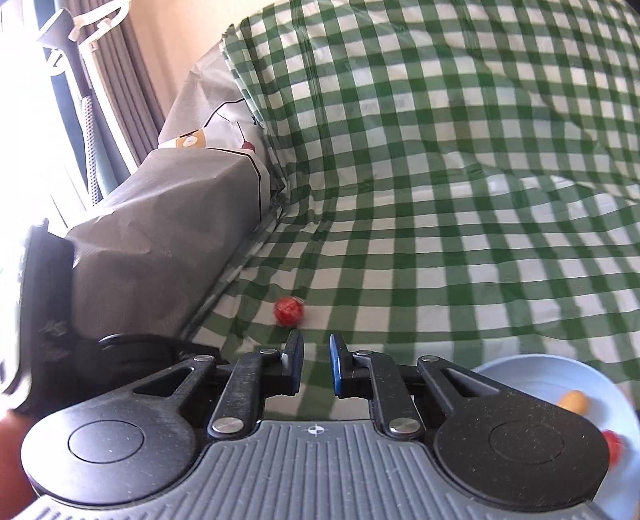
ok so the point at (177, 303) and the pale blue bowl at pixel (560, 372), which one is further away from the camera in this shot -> The point at (177, 303)
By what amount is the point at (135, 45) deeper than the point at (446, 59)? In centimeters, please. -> 26.4 cm
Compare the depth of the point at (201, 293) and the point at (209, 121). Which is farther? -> The point at (209, 121)
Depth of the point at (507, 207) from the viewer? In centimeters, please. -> 37.4 cm
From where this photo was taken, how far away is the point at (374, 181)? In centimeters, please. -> 48.4 cm
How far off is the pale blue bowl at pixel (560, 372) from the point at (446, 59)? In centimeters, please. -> 48.5 cm
